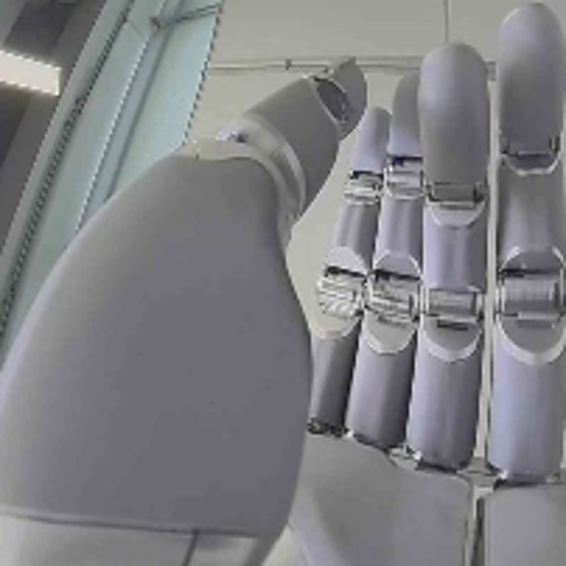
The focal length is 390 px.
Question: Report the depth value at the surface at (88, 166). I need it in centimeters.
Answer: 172.9 centimeters

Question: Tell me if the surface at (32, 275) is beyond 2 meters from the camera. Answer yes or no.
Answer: No

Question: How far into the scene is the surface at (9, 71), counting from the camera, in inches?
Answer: 42.4 inches

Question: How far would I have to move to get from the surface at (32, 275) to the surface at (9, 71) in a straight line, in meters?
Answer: 0.795 meters

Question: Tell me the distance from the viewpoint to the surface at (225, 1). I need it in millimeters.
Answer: 1417 millimeters

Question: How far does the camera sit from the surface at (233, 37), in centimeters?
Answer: 136.9 centimeters

